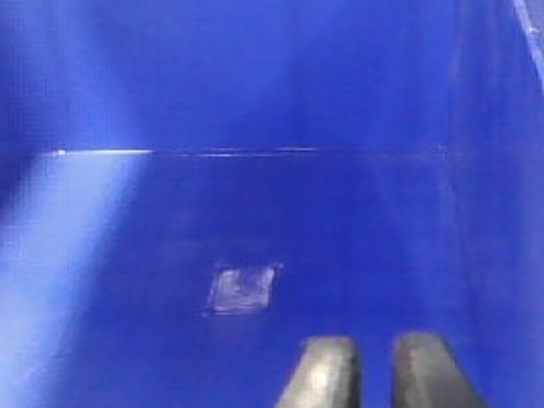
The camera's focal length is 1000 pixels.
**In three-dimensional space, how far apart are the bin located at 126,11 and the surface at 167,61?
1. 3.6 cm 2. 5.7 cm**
1

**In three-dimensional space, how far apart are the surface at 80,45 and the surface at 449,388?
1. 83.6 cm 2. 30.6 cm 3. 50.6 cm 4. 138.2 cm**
3

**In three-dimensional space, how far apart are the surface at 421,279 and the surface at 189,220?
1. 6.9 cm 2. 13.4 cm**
2

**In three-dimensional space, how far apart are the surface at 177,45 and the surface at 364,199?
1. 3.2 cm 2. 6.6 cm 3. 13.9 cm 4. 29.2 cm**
3

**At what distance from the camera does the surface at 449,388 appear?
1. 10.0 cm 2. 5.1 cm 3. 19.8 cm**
1

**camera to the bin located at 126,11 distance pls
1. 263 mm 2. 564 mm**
2

